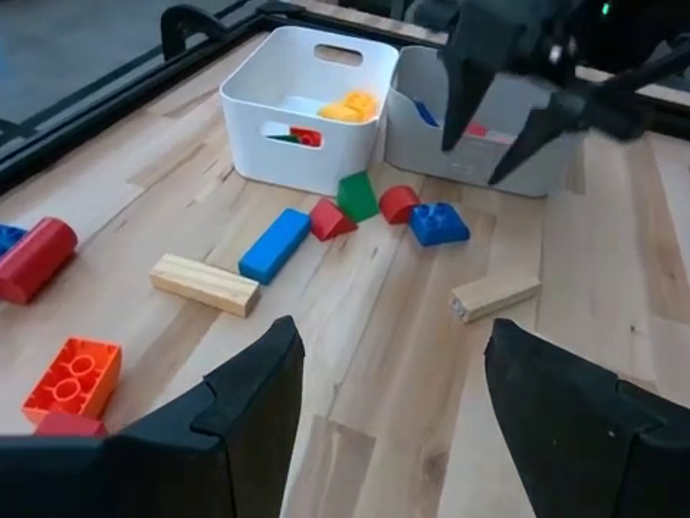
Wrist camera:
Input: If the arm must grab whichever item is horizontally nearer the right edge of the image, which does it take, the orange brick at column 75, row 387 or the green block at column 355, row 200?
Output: The green block.
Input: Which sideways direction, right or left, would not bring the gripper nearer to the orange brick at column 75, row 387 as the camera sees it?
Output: Right.
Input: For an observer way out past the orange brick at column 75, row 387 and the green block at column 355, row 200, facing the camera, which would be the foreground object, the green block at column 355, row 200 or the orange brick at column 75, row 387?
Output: The green block.
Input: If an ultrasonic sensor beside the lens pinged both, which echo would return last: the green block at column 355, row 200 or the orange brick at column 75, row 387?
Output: The green block.
